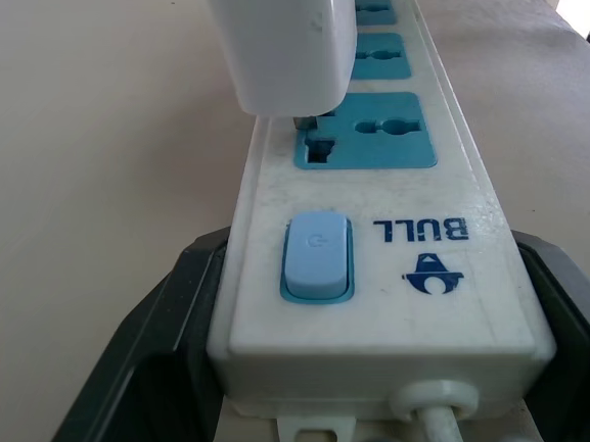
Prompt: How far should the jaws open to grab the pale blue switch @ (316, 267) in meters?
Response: 0.011 metres

